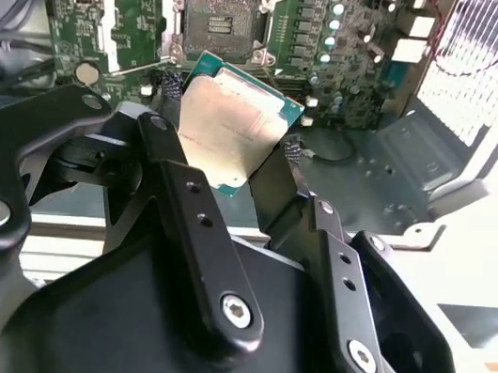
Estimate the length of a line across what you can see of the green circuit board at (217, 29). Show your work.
Real span ≈ 28.4 cm
Edges: (51, 29), (392, 29)
Apparent span = 392 - 51 = 341 px
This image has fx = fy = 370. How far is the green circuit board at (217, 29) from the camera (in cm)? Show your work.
Distance = focal length * real span / apparent span = 370 * 28.4 / 341 = 30.8 cm
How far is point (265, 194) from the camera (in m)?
0.144
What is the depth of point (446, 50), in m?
0.268
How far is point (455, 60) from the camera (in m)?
0.259
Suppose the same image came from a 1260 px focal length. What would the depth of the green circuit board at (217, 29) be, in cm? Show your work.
Distance = focal length * real span / apparent span = 1260 * 28.4 / 341 = 104.9 cm
